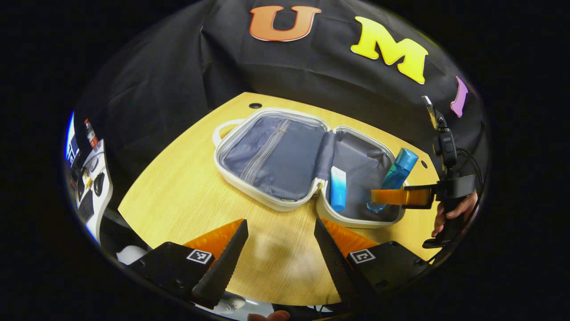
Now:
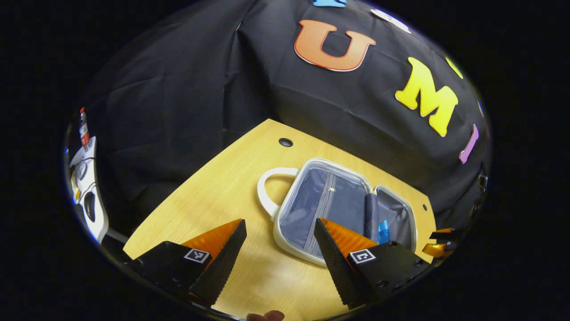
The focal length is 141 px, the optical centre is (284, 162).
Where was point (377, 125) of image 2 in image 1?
[342, 78]
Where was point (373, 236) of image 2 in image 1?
[323, 170]
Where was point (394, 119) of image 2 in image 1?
[358, 69]
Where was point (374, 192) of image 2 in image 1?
[332, 131]
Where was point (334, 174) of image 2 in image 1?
[289, 120]
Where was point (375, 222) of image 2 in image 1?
[329, 155]
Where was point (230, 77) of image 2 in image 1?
[205, 67]
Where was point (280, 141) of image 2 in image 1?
[250, 105]
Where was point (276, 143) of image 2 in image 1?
[246, 108]
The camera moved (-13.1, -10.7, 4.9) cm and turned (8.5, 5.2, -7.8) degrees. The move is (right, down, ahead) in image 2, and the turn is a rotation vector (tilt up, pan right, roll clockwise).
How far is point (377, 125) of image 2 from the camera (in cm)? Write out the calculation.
Match in image 1: (342, 78)
Lens distortion: too large to triangulate
Estimated depth ≈ 43.3 cm
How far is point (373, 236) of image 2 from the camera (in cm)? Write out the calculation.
Match in image 1: (323, 170)
Lens distortion: too large to triangulate
Estimated depth ≈ 20.1 cm
